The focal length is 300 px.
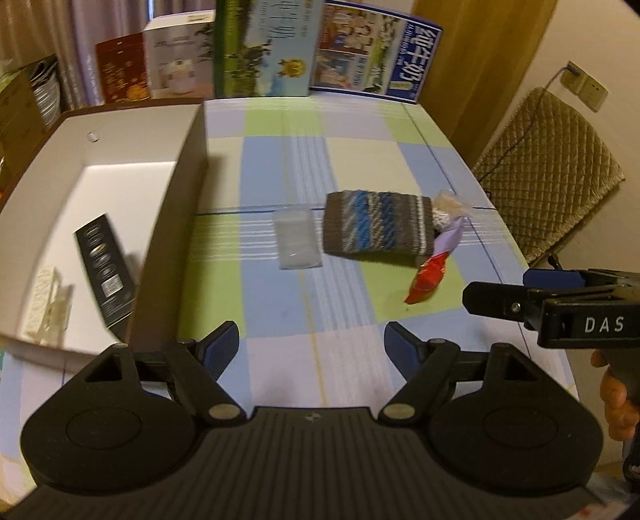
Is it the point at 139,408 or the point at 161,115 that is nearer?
the point at 139,408

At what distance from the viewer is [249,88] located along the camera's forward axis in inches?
21.46

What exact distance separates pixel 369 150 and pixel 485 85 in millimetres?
626

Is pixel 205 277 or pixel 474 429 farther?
pixel 205 277

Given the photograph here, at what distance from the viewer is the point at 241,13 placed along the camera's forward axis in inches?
15.56

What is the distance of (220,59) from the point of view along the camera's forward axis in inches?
18.48

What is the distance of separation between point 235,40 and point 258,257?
1.388ft

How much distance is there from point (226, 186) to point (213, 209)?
47 mm

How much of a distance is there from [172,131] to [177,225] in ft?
0.614

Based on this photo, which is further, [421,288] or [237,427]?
[421,288]

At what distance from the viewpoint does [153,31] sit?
0.372m

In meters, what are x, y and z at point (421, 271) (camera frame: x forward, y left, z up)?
(0.334, -0.128, -0.021)

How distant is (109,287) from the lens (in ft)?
0.708

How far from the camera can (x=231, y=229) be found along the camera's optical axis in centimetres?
37.3

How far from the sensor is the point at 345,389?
0.908 ft

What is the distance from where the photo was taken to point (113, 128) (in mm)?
348

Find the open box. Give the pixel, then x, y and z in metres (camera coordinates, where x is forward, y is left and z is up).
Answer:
(187, 187), at (0.313, 0.142, 0.074)

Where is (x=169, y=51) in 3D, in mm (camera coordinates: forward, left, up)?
(421, 271, 382)
